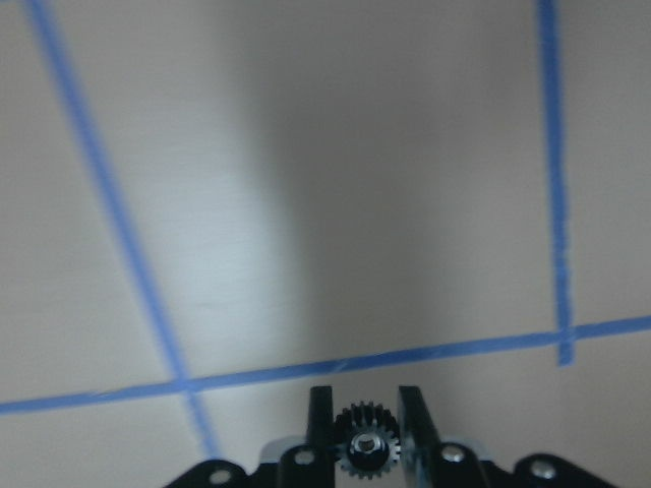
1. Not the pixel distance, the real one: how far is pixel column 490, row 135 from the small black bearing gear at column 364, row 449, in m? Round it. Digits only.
0.17
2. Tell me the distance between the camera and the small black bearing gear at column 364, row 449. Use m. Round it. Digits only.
0.15
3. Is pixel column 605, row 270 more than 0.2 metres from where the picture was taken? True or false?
True.
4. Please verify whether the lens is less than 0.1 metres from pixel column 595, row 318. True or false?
False.
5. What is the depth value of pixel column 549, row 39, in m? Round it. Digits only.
0.23
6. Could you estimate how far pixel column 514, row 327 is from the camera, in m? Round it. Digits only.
0.29
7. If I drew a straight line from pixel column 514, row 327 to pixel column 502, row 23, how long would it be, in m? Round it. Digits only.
0.17
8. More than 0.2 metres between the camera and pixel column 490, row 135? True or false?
True.
